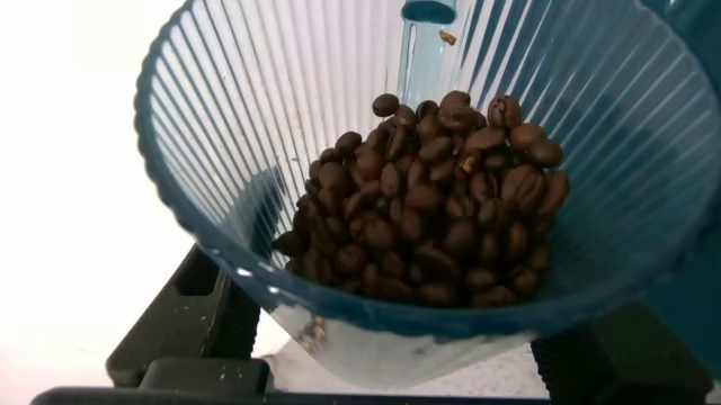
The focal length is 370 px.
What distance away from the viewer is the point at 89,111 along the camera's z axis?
35.0cm

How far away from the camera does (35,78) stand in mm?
348

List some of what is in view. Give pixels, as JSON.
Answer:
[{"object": "brown beans", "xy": [434, 219]}, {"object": "ribbed translucent cup", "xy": [270, 124]}]

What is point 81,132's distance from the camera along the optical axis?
35.5cm

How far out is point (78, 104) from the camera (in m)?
0.349
